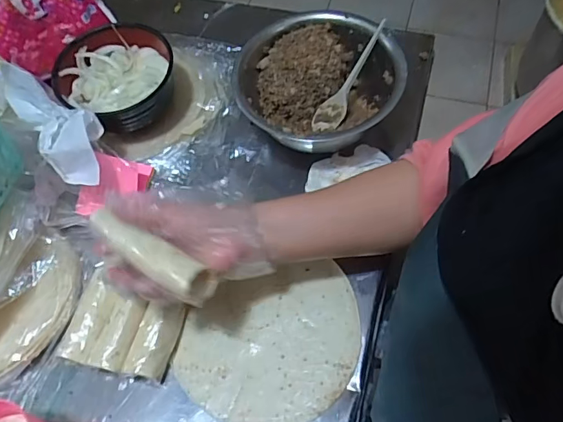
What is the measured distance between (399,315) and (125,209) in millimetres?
250

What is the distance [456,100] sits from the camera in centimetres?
152.8

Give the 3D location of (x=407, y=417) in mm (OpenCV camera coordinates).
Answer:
(82, 135, 308)

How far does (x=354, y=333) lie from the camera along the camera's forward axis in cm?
47.0

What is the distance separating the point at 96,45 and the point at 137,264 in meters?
0.344

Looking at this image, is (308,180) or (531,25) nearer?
(308,180)

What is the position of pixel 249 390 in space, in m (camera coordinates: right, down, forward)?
(-0.031, 0.173, 0.456)

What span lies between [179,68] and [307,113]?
198 millimetres

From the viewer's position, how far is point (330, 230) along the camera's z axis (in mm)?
435

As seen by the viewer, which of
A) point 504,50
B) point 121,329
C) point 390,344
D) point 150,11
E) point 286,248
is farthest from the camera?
point 504,50

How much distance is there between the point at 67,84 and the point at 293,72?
27.6 centimetres

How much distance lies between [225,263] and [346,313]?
0.493 ft

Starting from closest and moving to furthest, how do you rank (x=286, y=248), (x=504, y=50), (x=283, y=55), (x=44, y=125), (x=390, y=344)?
(x=390, y=344) < (x=286, y=248) < (x=44, y=125) < (x=283, y=55) < (x=504, y=50)

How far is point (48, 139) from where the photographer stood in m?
0.523

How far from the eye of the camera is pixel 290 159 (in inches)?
22.54

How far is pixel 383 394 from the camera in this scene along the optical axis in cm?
35.1

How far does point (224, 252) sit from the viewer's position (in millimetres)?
398

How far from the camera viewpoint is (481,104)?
60.76 inches

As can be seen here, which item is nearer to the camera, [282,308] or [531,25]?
[282,308]

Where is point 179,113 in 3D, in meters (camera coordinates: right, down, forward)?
(-0.134, -0.128, 0.620)

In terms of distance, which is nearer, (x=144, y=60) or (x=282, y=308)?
(x=282, y=308)

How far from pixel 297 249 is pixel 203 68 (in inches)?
13.11

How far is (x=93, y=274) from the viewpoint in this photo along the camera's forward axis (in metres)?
0.499
